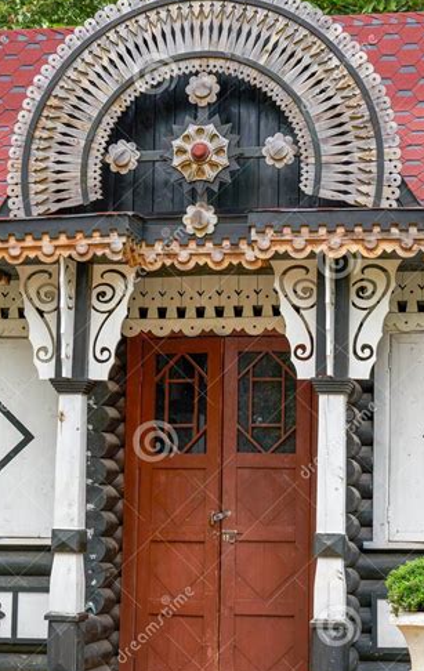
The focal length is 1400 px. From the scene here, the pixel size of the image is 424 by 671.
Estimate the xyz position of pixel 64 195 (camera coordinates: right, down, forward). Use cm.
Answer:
(-107, -102, 1022)

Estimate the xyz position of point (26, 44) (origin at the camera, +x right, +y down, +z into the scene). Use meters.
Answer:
(-1.77, -2.78, 13.55)

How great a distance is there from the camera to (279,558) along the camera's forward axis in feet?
35.3

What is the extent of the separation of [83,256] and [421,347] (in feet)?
9.00

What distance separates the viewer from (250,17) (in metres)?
10.0

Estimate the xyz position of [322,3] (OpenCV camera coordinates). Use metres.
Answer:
(1.54, -4.64, 19.65)

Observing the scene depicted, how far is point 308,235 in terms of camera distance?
30.7ft

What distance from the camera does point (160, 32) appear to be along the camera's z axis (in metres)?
10.2

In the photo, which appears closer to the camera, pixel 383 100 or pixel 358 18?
pixel 383 100

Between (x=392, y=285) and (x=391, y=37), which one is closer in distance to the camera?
(x=392, y=285)

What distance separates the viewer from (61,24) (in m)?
18.9

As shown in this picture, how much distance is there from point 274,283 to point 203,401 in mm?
1263

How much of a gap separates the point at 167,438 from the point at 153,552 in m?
0.91

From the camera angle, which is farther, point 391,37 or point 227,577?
point 391,37

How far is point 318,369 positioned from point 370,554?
5.61 ft

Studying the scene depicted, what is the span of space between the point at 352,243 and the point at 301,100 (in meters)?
1.31

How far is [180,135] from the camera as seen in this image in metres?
10.3

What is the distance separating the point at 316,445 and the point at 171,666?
207 centimetres

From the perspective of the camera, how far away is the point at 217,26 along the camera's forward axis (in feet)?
33.3

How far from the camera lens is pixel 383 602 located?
10401 mm

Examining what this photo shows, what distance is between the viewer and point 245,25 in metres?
10.1
